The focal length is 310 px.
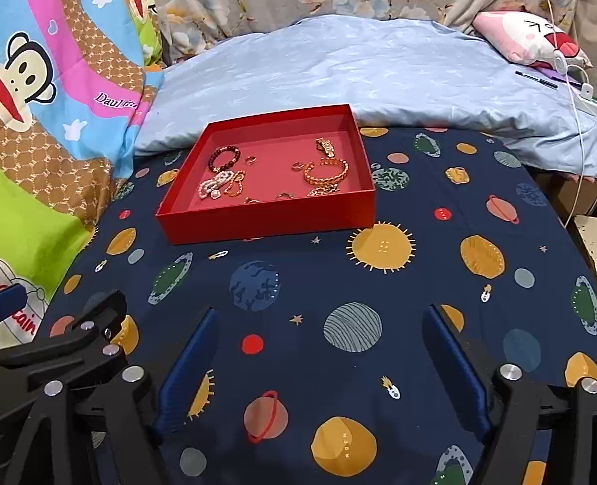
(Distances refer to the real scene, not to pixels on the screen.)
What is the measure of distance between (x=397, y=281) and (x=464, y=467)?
178 millimetres

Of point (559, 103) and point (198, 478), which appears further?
point (559, 103)

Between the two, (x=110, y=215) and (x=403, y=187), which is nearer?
(x=403, y=187)

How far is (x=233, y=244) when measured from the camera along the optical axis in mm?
336

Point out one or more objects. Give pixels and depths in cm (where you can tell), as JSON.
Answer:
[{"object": "gold chain", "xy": [327, 146]}, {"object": "colourful monkey-print blanket", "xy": [21, 70]}, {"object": "dark bead bracelet", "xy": [225, 158]}, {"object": "shallow red box", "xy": [270, 222], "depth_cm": 32.2}, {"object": "pink plush", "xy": [534, 38], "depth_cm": 60.7}, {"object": "gold cuff bangle", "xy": [327, 173]}]

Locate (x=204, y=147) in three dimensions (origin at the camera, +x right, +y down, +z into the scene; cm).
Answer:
(-15.2, -14.9, 46.0)

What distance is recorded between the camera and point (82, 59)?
51.6 centimetres

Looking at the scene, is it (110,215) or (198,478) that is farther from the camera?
(110,215)

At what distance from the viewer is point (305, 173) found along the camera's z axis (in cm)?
40.3

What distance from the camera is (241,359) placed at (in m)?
0.247

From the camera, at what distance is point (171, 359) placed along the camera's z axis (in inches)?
3.37

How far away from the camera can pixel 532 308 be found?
0.735 ft

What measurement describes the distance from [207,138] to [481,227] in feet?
1.381

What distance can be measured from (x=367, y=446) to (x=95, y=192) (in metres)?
0.531

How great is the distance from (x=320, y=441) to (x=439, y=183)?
327 millimetres

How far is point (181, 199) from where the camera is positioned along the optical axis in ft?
1.252

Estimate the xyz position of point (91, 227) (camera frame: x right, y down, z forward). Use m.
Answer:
(-0.341, -0.021, 0.424)

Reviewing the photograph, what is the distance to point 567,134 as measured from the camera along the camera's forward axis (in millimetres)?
415
